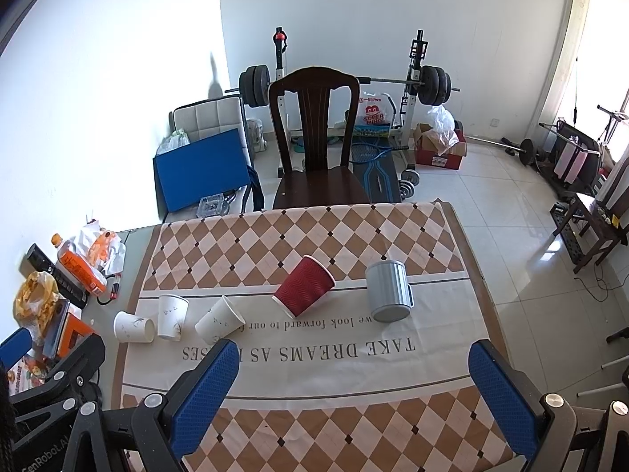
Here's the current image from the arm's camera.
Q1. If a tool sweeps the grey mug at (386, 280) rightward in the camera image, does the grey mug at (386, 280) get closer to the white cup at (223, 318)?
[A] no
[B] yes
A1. A

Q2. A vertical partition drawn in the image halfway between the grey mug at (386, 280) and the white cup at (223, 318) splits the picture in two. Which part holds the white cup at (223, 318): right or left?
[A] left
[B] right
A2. A

